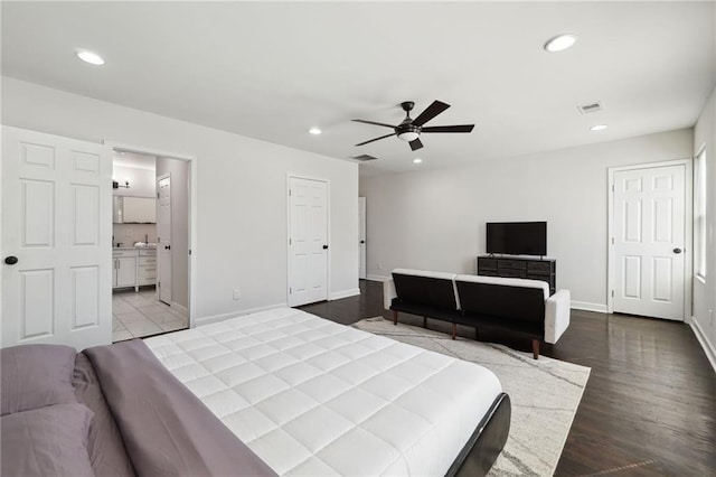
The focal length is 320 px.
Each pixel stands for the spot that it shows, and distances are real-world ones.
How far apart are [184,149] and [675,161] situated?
20.8 ft

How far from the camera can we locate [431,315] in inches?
143

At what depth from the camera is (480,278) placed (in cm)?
334

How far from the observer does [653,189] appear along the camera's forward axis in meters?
4.41

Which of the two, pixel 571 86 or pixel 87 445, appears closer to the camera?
pixel 87 445

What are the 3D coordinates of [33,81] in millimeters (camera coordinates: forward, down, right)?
(2854, -1412, -2919)

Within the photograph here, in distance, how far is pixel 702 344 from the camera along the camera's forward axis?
11.1 feet

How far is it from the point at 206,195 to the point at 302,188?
1.56 m

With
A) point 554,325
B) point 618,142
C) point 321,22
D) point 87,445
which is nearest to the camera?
point 87,445

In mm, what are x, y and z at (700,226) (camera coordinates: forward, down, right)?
(3840, -142, 4145)

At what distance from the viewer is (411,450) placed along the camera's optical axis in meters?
1.06

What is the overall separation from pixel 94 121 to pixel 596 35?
4448 mm

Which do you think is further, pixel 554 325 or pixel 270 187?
pixel 270 187

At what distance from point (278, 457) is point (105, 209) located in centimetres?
335

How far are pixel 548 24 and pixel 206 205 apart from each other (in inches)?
153

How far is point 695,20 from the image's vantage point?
6.62 ft

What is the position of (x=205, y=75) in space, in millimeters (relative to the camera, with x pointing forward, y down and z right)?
(2736, -1402, -1315)

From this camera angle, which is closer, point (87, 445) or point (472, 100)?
point (87, 445)

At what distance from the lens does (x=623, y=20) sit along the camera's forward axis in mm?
2020

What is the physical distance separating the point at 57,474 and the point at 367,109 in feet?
11.2

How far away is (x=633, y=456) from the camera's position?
176cm

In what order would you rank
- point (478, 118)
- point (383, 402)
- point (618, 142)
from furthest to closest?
point (618, 142)
point (478, 118)
point (383, 402)

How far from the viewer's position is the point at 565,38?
2.18 meters
